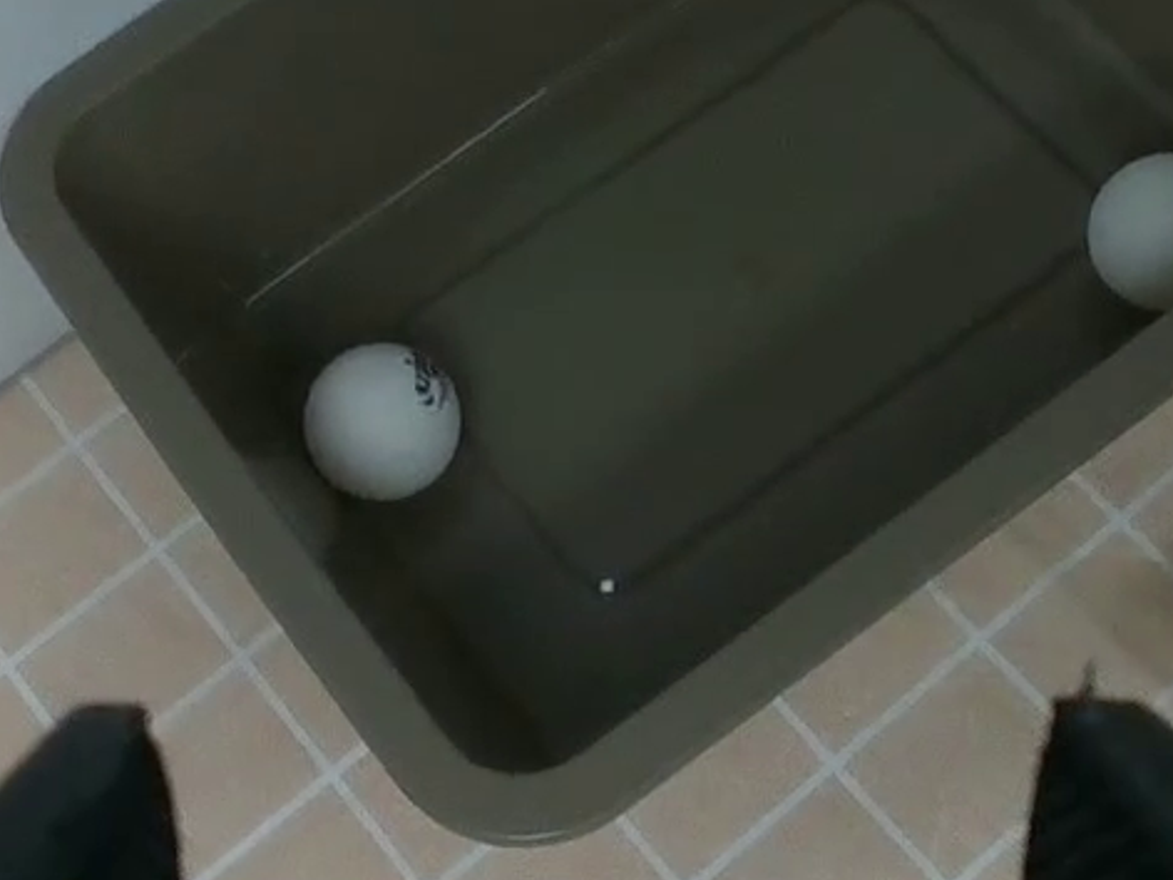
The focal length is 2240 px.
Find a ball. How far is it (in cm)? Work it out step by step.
Pixel: (386, 398)
Opposite edges: (326, 367), (436, 478)
Size in pixels = √((436 − 326)² + (478 − 367)²) = 156 px
Actual size ≈ 3.9 cm
Depth = focal length × actual size ÷ size in pixels = 2240 × 3.9 ÷ 156 = 56.0 cm
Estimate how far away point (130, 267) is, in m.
0.55
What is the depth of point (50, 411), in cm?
61.0
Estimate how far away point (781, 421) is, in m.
0.58
